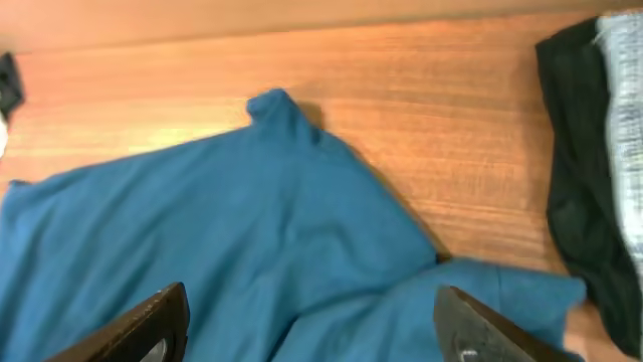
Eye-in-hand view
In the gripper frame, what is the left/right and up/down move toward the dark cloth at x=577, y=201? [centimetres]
right by 20.4, then down by 5.0
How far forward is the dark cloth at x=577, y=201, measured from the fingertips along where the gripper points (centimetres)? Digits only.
15.5
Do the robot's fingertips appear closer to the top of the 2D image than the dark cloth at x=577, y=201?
no
